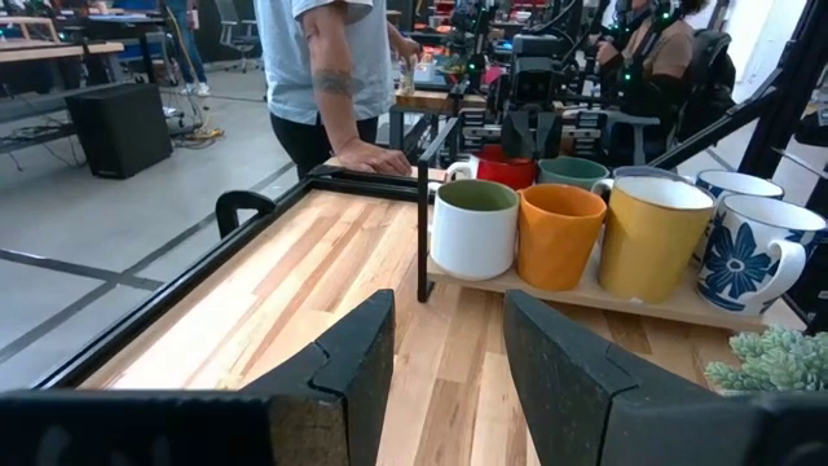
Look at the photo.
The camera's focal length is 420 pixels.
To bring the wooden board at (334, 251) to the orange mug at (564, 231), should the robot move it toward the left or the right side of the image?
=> right
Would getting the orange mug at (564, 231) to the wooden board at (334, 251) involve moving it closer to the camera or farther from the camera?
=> farther
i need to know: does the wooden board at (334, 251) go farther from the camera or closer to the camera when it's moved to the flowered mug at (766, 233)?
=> closer
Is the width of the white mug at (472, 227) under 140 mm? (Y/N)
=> Y
